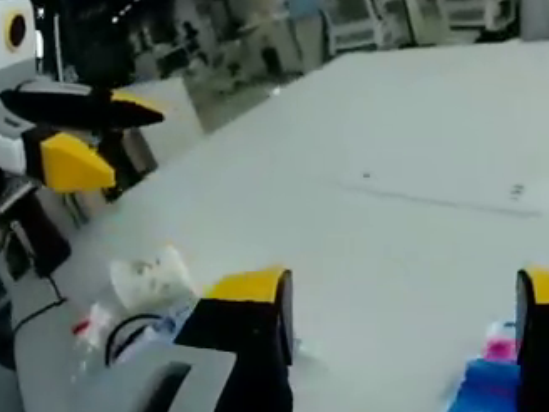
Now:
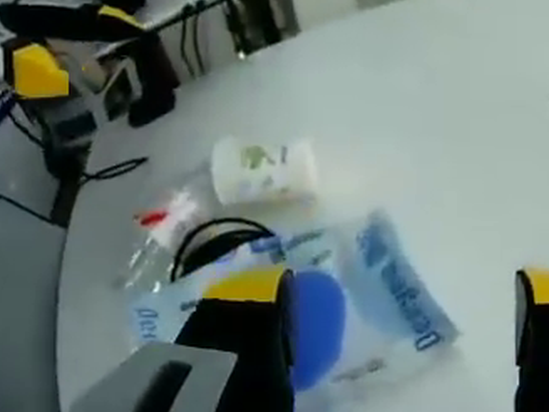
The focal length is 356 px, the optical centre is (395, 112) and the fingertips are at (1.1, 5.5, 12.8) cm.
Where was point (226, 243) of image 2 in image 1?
[137, 335]
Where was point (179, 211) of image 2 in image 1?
[99, 319]
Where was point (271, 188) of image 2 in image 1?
[157, 286]
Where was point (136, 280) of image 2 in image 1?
[82, 372]
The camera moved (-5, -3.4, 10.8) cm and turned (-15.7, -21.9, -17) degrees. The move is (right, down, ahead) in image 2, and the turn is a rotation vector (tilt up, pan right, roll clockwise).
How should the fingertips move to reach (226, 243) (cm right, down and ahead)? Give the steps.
Same point in image 1: (137, 335)
Lens distortion: too large to triangulate
Depth: about 25.6 cm
Right of the camera: about -14.0 cm
Down from the camera: about 10.9 cm
From the fingertips = (right, down, depth) - fingertips = (-14.0, 10.9, 25.6) - (1.1, 5.5, 12.8) = (-15.1, 5.4, 12.8) cm
Between the fingers? no
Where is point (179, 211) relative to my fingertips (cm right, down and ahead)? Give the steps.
Same point in image 1: (99, 319)
Lens distortion: too large to triangulate
Depth: about 24.6 cm
Right of the camera: about -17.8 cm
Down from the camera: about 8.3 cm
From the fingertips = (right, down, depth) - fingertips = (-17.8, 8.3, 24.6) - (1.1, 5.5, 12.8) = (-18.9, 2.8, 11.8) cm
Between the fingers? no
